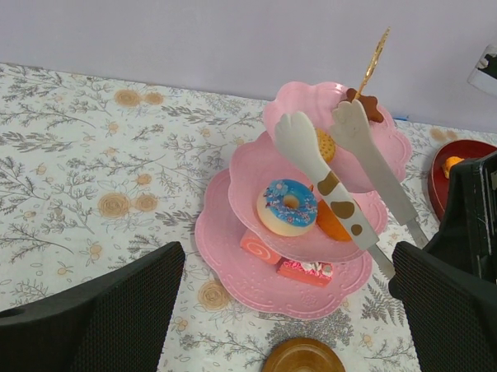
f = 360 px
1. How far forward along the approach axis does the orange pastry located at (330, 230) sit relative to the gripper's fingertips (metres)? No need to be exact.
0.15m
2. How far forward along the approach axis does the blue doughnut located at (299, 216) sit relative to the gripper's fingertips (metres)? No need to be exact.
0.15m
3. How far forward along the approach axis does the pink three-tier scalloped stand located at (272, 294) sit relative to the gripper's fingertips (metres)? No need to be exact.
0.12m
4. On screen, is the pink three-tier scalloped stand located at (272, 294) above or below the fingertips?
Below
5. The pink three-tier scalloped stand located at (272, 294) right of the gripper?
No
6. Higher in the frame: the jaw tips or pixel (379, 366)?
The jaw tips
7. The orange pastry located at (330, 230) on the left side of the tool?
No
